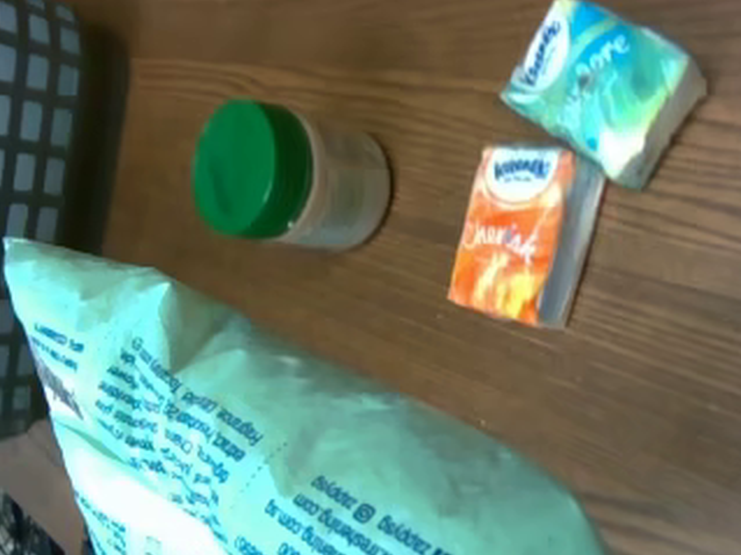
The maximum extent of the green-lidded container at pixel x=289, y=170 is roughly 101 mm.
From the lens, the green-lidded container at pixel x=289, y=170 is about 350 mm away.
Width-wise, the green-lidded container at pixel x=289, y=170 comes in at 60 mm.
